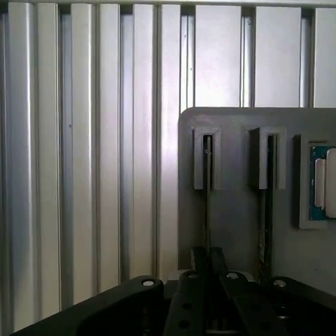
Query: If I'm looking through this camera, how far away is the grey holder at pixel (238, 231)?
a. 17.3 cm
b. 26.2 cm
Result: a
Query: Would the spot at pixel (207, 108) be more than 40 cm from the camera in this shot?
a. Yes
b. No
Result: b
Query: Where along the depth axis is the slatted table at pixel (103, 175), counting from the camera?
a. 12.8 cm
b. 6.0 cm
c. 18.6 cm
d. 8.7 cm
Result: c
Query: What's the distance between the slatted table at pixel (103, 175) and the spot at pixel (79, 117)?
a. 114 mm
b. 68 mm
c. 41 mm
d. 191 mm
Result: c
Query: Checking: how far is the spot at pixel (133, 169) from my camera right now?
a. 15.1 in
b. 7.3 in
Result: b
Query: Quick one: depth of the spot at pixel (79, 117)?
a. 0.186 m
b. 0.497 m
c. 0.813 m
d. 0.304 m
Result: a
